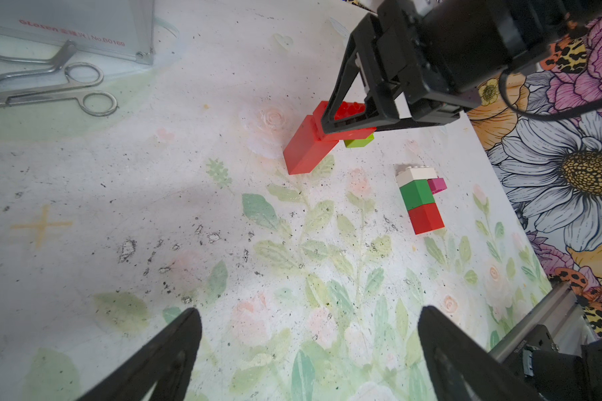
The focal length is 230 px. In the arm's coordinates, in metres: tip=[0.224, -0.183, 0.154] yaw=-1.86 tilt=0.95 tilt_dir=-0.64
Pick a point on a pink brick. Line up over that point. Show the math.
Pink brick: pixel (438, 184)
Spot straight below the gripper: (247, 306)
Gap right in the picture ≈ 0.295 m
Gap up in the picture ≈ 0.172 m
Picture right, in the arm's axes = (cos(yaw), sin(yaw)) = (cos(-1.86), sin(-1.86)) = (-0.285, -0.958)
Picture up, in the arm's axes = (-sin(yaw), cos(yaw)) = (0.958, -0.285)
Move = gap right × picture right + gap up × picture up = 0.295 × (-0.285, -0.958) + 0.172 × (0.958, -0.285) = (0.081, -0.332) m
Goal = tip + move = (0.224, -0.183) + (0.081, -0.332) = (0.305, -0.515) m
Distance to move = √(0.081² + (-0.332)²) = 0.342 m
Lined up before moving (within 0.02 m)? 0.342 ≥ 0.02, so no
